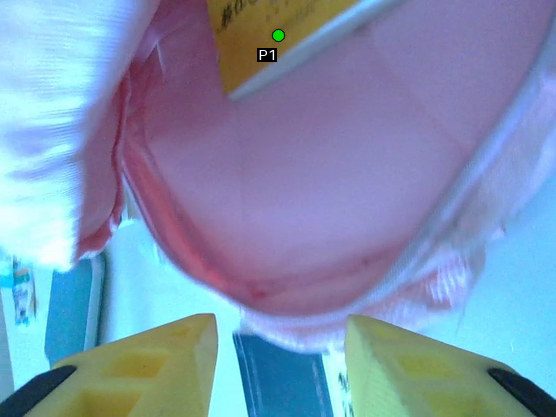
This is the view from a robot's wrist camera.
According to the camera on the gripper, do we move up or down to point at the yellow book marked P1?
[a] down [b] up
b
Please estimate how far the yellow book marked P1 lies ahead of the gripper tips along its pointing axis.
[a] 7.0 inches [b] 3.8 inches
a
